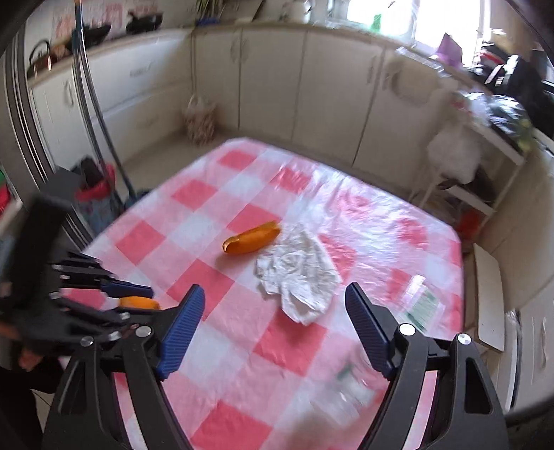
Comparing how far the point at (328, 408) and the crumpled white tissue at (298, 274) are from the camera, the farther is the crumpled white tissue at (298, 274).
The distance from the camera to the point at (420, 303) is 0.222 metres.
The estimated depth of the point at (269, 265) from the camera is 0.251 metres.
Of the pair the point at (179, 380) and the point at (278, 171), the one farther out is the point at (278, 171).
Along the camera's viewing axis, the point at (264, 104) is 1.087 metres out.
